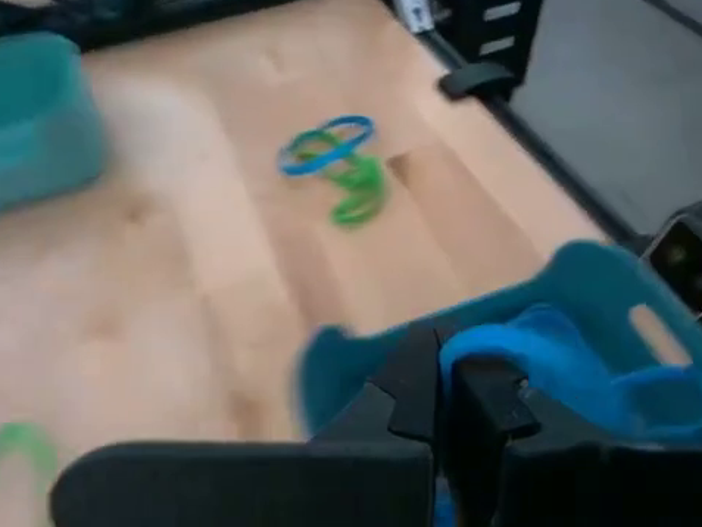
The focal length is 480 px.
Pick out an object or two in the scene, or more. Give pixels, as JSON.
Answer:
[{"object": "blue rubber band", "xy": [532, 346]}]

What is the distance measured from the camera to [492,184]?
0.31 metres

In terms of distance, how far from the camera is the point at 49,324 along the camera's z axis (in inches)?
11.03

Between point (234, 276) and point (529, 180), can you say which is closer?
point (234, 276)

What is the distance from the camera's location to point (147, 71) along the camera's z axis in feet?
1.40

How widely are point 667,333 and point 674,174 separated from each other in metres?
1.44

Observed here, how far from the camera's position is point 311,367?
0.612 feet

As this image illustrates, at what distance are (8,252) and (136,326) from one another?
4.46 inches

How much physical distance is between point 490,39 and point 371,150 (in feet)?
1.12

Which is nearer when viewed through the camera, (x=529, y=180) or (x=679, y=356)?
(x=679, y=356)

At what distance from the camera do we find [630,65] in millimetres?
1664

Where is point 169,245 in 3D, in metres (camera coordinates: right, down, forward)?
(-0.112, -0.011, 0.306)

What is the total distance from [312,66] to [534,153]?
7.99 inches

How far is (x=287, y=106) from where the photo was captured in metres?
0.38

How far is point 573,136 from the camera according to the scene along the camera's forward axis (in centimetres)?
146.5

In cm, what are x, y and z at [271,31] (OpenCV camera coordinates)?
(-7.3, -21.5, 45.0)

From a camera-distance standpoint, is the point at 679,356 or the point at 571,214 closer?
the point at 679,356

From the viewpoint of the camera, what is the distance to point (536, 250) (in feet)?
0.90
